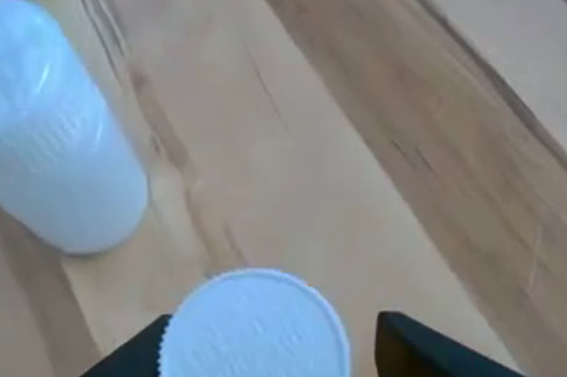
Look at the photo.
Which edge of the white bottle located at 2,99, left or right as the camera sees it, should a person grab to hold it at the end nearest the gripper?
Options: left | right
right
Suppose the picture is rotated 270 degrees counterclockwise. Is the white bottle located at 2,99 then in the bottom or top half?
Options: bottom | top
top
